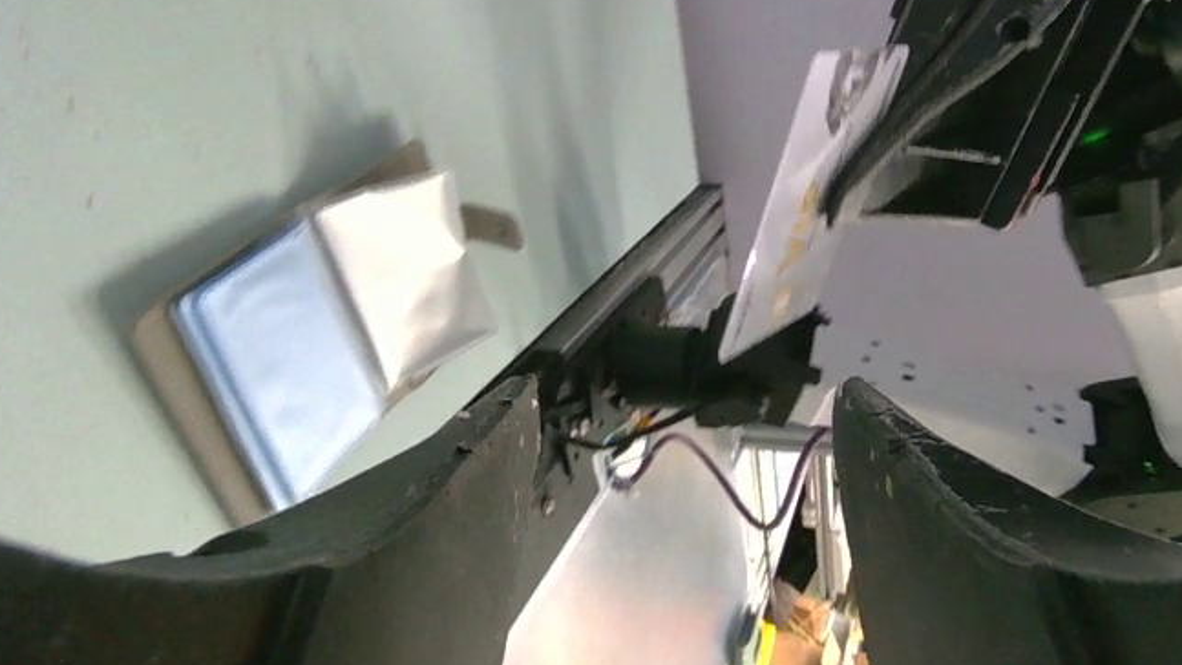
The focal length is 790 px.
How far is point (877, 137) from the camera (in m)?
0.222
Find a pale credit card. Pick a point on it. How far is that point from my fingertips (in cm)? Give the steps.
Where the fingertips would meet: pixel (686, 396), depth ≈ 14.9 cm
Pale credit card: pixel (852, 75), depth ≈ 19.8 cm
Forward = object depth - fingertip depth = 19.8 - 14.9 = 4.9 cm
Right of the fingertips ≈ 4.1 cm
Down from the fingertips ≈ -7.4 cm
Distance = √(forward² + right² + down²) = √(4.9² + 4.1² + (-7.4)²) = 9.8 cm
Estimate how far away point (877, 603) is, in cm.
11.0
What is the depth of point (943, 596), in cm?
8.2
